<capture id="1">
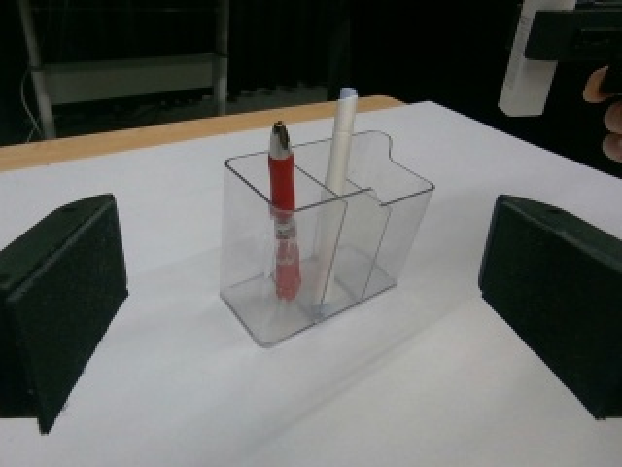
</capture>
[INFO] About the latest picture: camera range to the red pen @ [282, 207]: 21 centimeters.
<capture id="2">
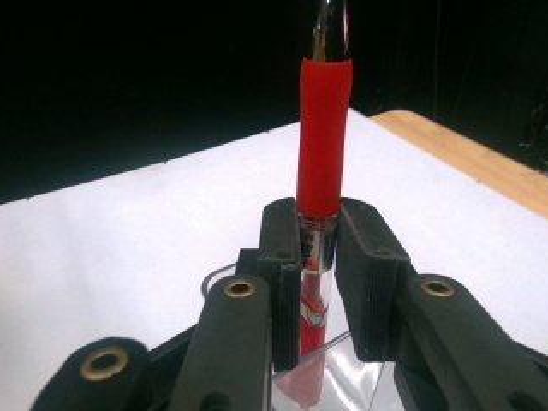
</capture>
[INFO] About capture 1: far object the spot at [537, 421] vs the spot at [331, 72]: The spot at [331, 72].
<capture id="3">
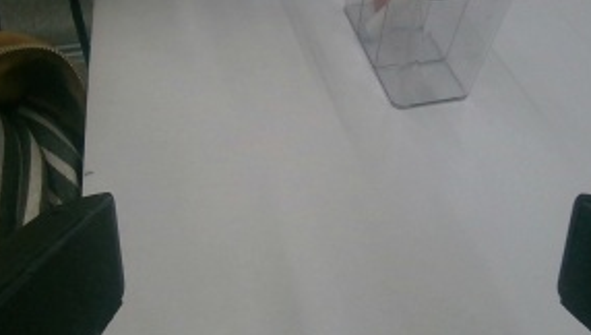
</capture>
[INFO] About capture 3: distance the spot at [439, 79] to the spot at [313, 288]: 17 centimeters.
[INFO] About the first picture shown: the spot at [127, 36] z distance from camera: 190 centimeters.
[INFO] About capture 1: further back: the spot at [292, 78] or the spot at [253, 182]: The spot at [292, 78].
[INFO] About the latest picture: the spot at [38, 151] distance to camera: 30 centimeters.
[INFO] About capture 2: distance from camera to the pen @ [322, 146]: 8 centimeters.
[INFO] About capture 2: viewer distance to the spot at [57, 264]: 29 centimeters.
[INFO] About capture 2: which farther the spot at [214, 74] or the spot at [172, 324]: The spot at [214, 74].
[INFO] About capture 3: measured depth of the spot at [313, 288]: 24 centimeters.
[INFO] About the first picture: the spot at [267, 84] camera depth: 266 centimeters.
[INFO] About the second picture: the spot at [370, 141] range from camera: 43 centimeters.
